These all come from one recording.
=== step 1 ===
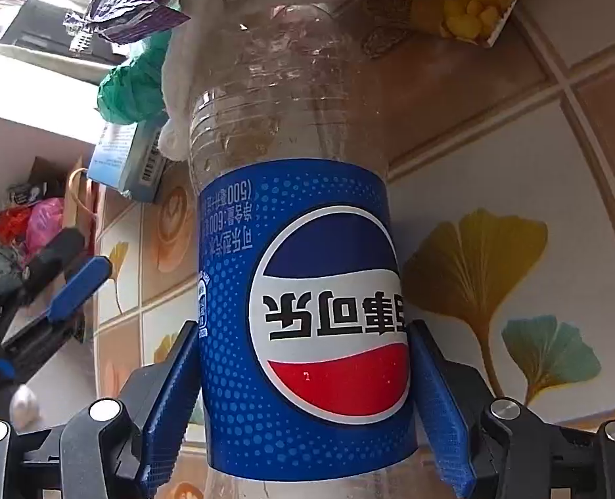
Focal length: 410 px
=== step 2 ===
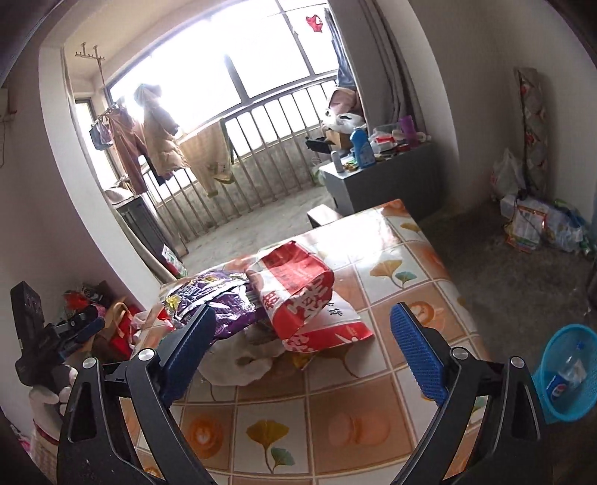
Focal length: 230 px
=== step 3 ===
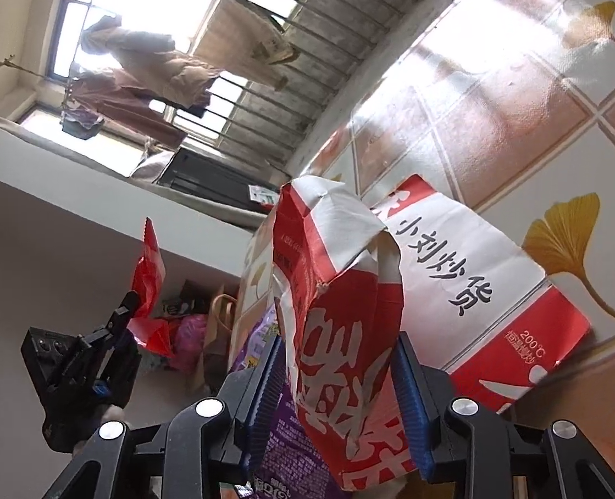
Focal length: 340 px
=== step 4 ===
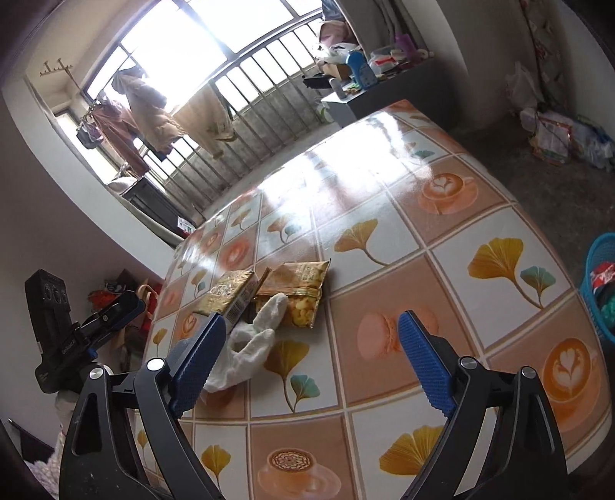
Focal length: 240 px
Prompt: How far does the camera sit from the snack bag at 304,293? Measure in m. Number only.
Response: 0.207

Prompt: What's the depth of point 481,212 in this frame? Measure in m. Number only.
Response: 0.164

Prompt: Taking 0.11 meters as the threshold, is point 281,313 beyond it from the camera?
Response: Yes.

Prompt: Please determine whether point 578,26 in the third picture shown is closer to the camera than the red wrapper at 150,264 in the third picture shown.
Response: Yes.

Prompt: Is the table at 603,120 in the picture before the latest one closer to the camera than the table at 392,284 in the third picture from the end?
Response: Yes.

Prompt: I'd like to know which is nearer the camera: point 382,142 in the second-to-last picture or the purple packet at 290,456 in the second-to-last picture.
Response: purple packet at 290,456 in the second-to-last picture

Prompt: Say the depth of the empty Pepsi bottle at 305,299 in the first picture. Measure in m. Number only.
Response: 0.093

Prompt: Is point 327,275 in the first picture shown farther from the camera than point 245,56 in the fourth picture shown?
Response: No.

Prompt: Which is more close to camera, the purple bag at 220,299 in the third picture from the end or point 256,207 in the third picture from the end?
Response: purple bag at 220,299 in the third picture from the end

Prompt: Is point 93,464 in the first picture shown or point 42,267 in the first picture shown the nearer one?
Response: point 93,464 in the first picture shown

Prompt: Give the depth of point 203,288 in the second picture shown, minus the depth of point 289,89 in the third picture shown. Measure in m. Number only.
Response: -1.940

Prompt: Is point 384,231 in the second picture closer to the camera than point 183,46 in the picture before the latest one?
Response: Yes.

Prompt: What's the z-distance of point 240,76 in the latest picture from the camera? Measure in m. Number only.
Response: 1.649

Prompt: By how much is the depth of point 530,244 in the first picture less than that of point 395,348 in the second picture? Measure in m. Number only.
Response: 0.116

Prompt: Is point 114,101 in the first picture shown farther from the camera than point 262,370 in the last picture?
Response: Yes.

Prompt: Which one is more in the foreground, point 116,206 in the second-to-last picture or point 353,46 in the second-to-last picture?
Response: point 116,206 in the second-to-last picture

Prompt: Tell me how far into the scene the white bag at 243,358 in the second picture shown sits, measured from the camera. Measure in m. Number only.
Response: 0.254

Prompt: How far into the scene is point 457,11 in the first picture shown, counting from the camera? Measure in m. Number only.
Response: 0.116

